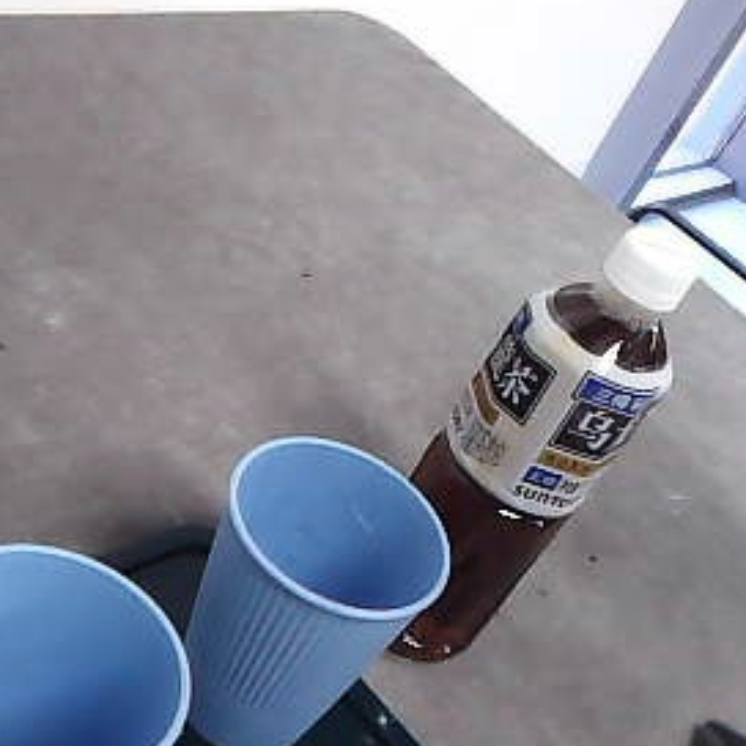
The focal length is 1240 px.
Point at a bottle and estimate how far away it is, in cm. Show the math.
Location: (577, 368)
Edges: (466, 390), (591, 483)
Size in pixels = √((591 − 466)² + (483 − 390)²) = 156 px
Actual size ≈ 6.1 cm
Distance = focal length × actual size ÷ size in pixels = 1240 × 6.1 ÷ 156 = 48.5 cm
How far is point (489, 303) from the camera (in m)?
0.831
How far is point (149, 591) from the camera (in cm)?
53.2
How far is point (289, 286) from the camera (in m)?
0.752
